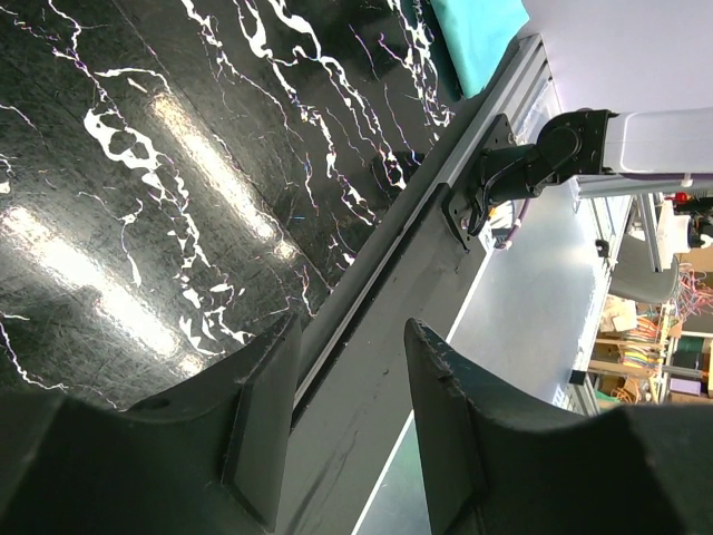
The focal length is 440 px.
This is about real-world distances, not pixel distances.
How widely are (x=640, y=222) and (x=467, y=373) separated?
142.2cm

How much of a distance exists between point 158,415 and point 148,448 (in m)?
0.016

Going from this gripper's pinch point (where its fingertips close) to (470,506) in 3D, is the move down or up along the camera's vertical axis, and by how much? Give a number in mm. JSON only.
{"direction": "down", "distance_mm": 19}

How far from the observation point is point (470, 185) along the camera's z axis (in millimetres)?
511

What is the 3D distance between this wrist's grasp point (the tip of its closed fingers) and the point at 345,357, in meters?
0.233

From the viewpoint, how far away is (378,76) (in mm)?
404

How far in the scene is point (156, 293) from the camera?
261 millimetres

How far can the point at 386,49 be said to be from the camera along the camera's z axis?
1.350ft

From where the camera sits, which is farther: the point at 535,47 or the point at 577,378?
the point at 577,378

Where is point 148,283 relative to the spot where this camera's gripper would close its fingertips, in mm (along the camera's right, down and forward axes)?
(-123, -12, 108)

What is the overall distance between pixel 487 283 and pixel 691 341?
151.69 inches

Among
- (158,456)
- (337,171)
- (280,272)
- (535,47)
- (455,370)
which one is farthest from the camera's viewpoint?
(535,47)

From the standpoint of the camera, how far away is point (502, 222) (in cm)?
58.2

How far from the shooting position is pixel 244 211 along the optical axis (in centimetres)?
30.3

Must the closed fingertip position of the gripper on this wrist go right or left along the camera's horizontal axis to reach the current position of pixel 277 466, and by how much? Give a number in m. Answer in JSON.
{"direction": "left", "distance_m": 0.019}

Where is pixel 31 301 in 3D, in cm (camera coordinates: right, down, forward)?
(-16.4, 1.5, 21.6)

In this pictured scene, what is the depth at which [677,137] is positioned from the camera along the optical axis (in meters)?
0.382

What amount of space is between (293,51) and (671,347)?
12.816 feet

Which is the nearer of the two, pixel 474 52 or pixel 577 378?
pixel 474 52

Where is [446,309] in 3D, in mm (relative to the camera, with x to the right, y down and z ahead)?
(98, 42, 484)

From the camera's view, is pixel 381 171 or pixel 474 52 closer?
pixel 381 171

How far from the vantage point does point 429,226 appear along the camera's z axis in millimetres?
462

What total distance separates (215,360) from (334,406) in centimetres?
12.0

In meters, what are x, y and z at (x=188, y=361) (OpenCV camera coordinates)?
(-0.108, 0.057, 0.275)

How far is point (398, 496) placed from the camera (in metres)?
0.428

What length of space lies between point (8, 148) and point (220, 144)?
0.376ft

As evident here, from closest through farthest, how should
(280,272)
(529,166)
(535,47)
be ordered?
(280,272) → (529,166) → (535,47)
